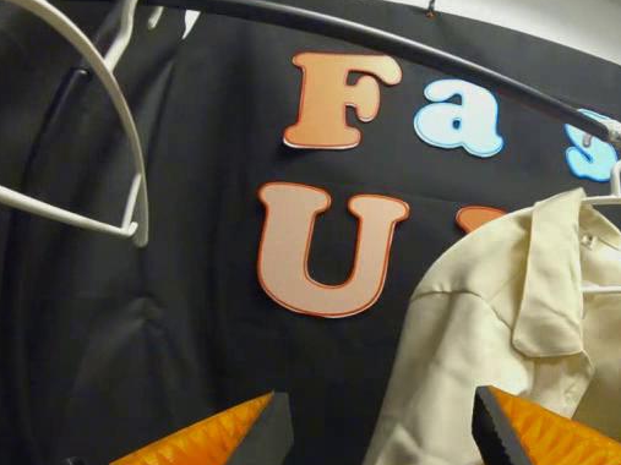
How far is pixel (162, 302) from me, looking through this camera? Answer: ~33.9 in.
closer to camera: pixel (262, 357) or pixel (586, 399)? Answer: Pixel (586, 399).
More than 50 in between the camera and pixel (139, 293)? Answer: Nope.
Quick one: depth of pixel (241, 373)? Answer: ~34.6 in.
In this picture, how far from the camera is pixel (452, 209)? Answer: ~34.0 in.
